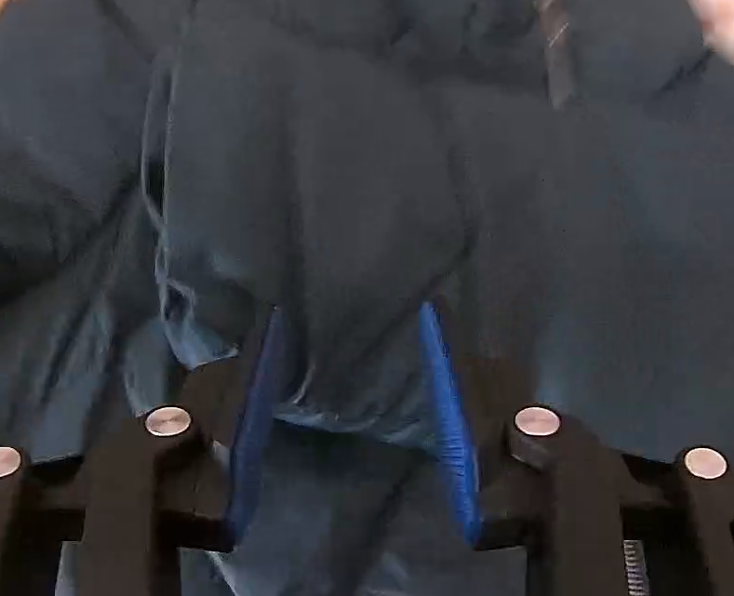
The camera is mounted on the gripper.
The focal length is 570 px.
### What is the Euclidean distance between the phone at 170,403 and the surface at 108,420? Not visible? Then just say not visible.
not visible

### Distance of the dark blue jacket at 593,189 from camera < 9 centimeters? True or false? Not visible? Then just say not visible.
false

